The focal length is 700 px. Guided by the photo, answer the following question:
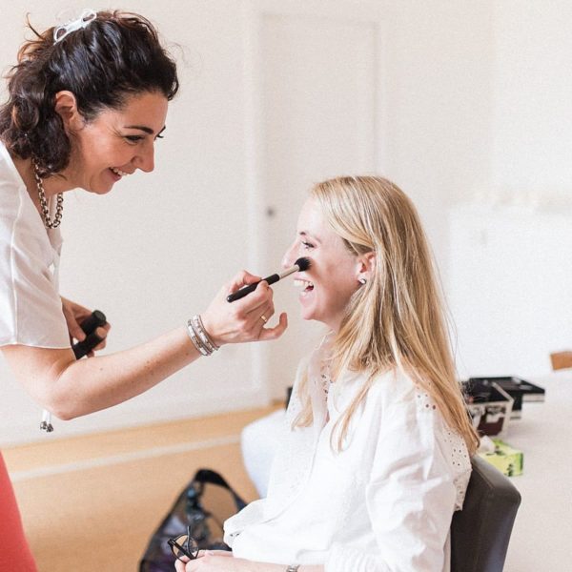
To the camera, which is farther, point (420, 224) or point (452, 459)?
point (420, 224)

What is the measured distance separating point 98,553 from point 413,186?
252 cm

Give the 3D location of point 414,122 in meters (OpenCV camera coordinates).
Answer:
(0.70, -0.89, 3.79)

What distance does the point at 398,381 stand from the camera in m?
1.06

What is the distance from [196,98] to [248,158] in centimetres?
37

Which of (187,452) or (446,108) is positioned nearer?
(187,452)

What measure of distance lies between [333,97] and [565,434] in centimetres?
236

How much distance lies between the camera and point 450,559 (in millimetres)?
1031

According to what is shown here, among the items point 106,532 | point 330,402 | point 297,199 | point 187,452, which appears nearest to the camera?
point 330,402

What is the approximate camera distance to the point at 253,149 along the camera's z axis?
3354mm

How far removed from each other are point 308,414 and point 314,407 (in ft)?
0.12

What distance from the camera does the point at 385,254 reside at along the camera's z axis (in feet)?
3.87

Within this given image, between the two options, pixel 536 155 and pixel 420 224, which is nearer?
pixel 420 224

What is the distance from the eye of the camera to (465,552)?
3.29 feet

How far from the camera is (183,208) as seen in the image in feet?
10.7

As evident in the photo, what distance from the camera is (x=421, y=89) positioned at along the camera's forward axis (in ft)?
12.4

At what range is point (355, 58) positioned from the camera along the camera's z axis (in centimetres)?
362

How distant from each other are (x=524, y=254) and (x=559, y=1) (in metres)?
1.26

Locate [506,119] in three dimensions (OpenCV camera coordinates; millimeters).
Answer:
(1231, -928, 3881)

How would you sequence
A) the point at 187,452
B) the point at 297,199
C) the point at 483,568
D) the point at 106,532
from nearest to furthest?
the point at 483,568, the point at 106,532, the point at 187,452, the point at 297,199

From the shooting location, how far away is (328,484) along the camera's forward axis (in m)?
1.11

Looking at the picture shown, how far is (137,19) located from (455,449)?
930 mm

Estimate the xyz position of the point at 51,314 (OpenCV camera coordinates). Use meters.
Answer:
(-0.40, 0.05, 1.18)
